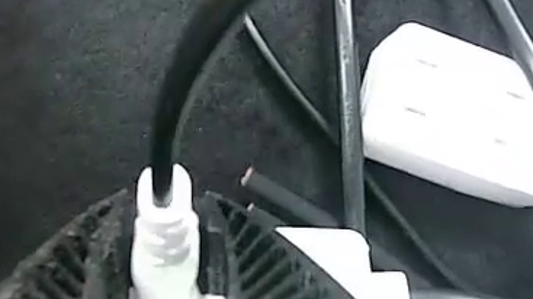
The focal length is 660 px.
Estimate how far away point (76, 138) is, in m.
0.157
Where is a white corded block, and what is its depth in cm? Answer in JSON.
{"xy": [449, 106], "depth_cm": 14.6}
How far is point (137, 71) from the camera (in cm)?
16.2
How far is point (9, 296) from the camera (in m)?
0.099
